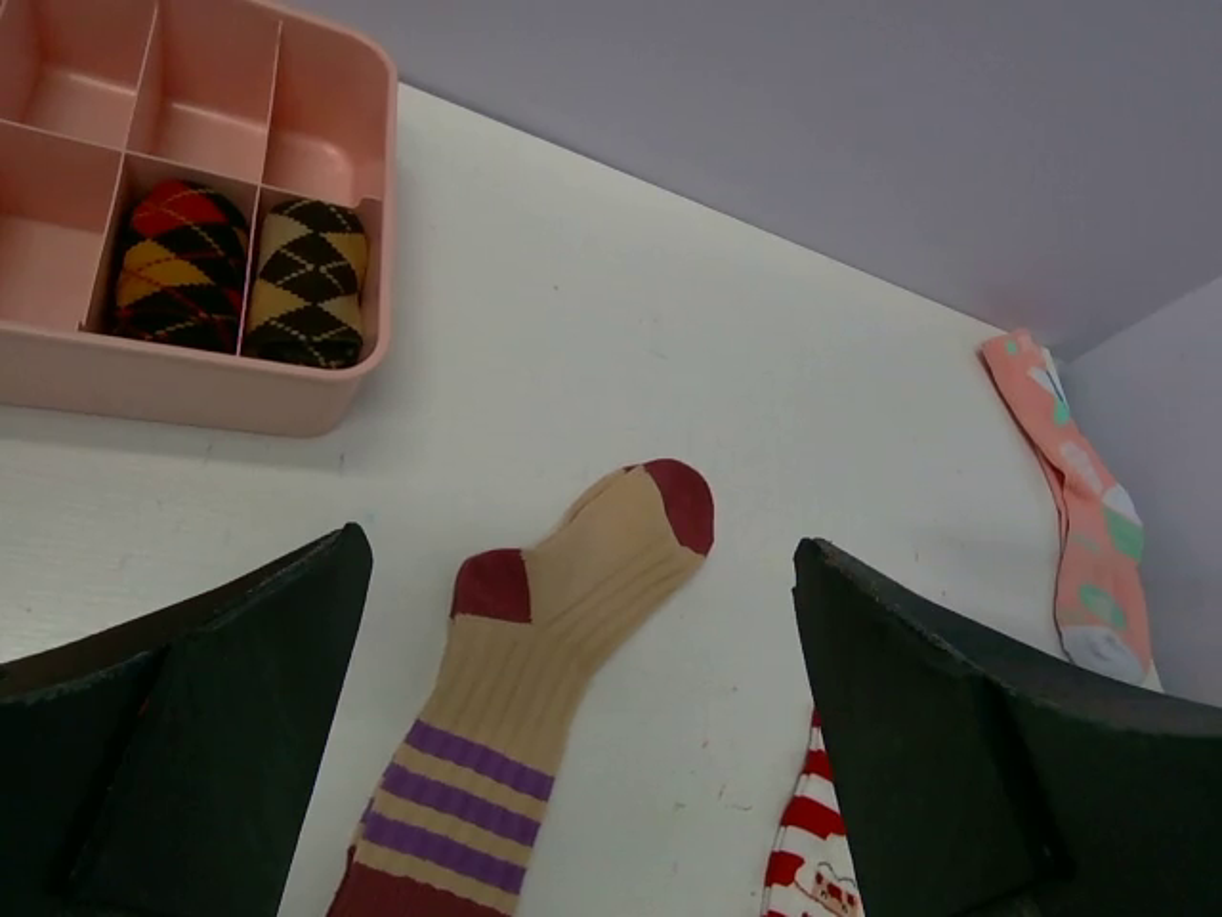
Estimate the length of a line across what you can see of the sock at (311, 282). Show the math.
True span ≈ 4.8 cm
Edge pixels: (258, 274), (360, 291)
Span in pixels = √((360 − 258)² + (291 − 274)²) = 103 px
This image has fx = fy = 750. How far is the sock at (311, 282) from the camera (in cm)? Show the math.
Distance from the camera = focal length × true span / span in pixels = 750 × 4.8 / 103 = 35.0 cm
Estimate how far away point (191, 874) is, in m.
0.088
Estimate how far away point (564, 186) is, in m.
0.575
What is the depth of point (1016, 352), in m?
0.753
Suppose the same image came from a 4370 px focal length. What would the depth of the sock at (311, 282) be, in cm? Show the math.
Distance from the camera = focal length × true span / span in pixels = 4370 × 4.8 / 103 = 203.7 cm
